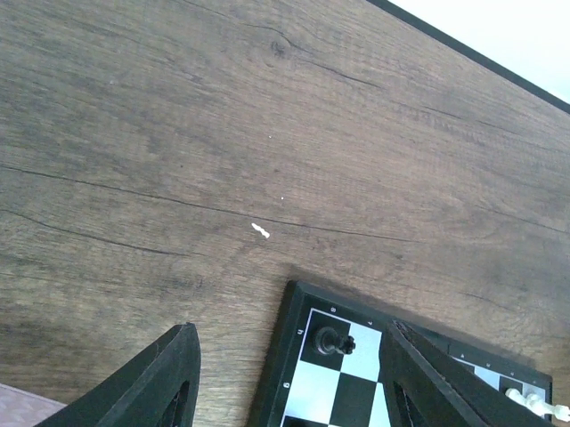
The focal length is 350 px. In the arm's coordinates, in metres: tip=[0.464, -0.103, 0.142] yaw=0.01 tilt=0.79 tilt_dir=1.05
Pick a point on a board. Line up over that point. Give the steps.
Board: at (309, 389)
Spot straight below the gripper: (193, 318)
Error right in the picture ≈ 0.070 m
Error up in the picture ≈ -0.044 m
Picture right, in the arm's axes = (cos(yaw), sin(yaw)) = (cos(0.01), sin(0.01)) = (1.000, 0.010)
Picture up, in the arm's axes = (-sin(yaw), cos(yaw)) = (-0.010, 1.000)
Move = error right · picture right + error up · picture up = 0.070 · (1.000, 0.010) + (-0.044) · (-0.010, 1.000) = (0.070, -0.043) m
Goal = tip + move = (0.464, -0.103) + (0.070, -0.043) = (0.534, -0.146) m
Distance to move = √(0.070² + (-0.043)²) = 0.082 m
Lined up already (within 0.02 m)? 0.082 ≥ 0.02, so no
